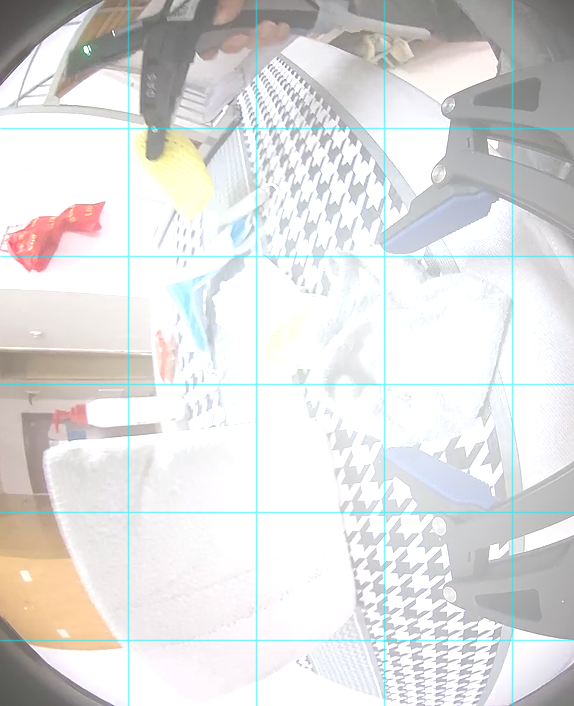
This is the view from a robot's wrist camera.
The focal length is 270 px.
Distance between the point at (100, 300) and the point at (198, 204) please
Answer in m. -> Around 1.333 m, point to point.
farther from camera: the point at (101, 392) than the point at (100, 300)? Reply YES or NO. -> YES
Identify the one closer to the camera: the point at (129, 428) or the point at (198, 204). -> Going with the point at (198, 204).
